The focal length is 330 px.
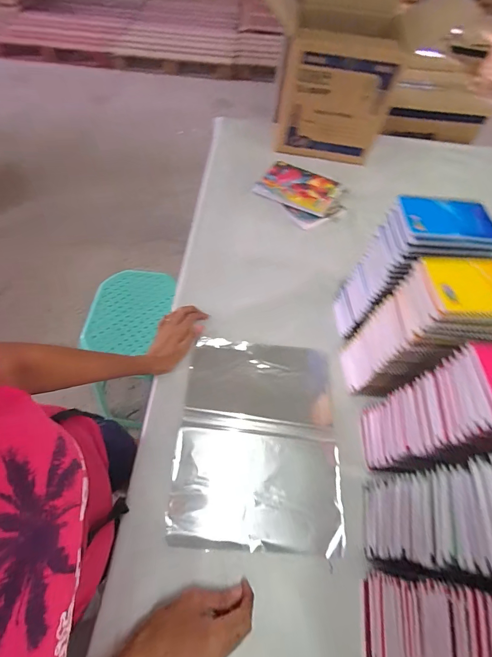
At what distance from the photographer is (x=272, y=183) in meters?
0.84

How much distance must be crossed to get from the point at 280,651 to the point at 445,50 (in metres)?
1.91

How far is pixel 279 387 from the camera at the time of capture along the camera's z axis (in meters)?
0.62

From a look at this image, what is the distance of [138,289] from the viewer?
0.96 metres

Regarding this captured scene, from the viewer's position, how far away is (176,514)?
0.51 metres

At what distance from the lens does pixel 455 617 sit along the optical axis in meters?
0.35

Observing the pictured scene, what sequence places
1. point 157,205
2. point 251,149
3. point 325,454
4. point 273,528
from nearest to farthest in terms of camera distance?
point 273,528 → point 325,454 → point 251,149 → point 157,205

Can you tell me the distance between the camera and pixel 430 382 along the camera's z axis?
1.471 ft

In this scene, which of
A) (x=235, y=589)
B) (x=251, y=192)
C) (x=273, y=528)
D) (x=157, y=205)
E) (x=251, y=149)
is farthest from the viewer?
(x=157, y=205)

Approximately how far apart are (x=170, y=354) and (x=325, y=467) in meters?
0.31

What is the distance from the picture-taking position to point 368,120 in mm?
826

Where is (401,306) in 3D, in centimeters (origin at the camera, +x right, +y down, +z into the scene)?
(21.5, -3.5, 47.7)

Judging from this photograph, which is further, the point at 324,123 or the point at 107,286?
the point at 107,286

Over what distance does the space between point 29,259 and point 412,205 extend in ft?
5.81

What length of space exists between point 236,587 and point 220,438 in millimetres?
184

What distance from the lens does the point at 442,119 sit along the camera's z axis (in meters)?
1.09

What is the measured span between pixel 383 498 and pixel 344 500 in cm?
5.9

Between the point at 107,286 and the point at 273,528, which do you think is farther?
the point at 107,286

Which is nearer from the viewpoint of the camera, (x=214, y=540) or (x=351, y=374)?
(x=214, y=540)

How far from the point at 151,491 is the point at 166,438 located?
76 millimetres

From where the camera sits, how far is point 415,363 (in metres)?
0.49

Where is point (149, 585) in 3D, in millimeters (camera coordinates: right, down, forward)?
(-130, 331, 471)

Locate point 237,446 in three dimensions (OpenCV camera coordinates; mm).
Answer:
(-16, 186, 565)
